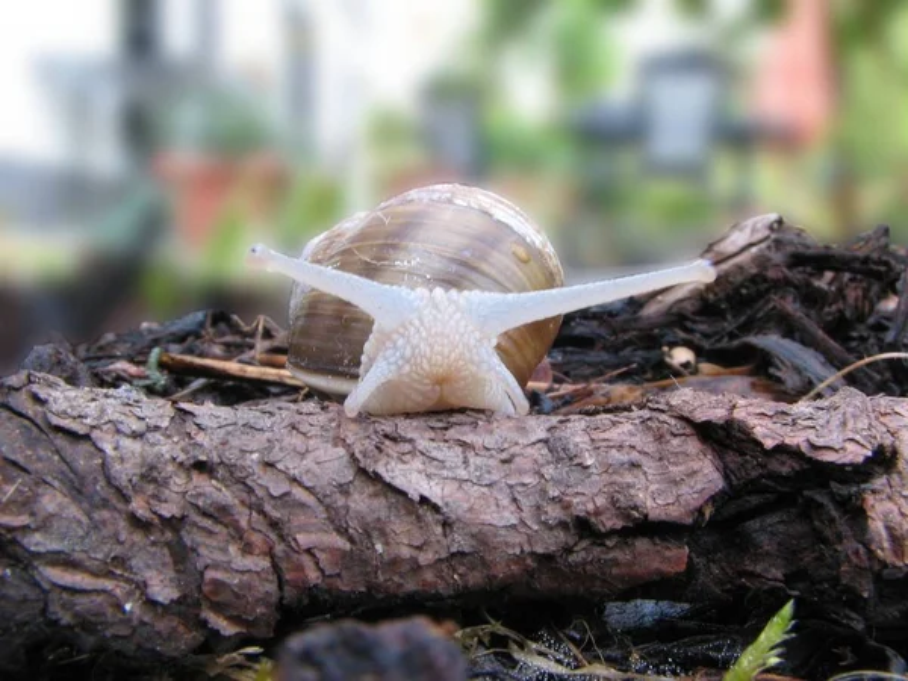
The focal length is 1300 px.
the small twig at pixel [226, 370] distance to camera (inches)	7
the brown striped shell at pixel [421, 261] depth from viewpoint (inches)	7
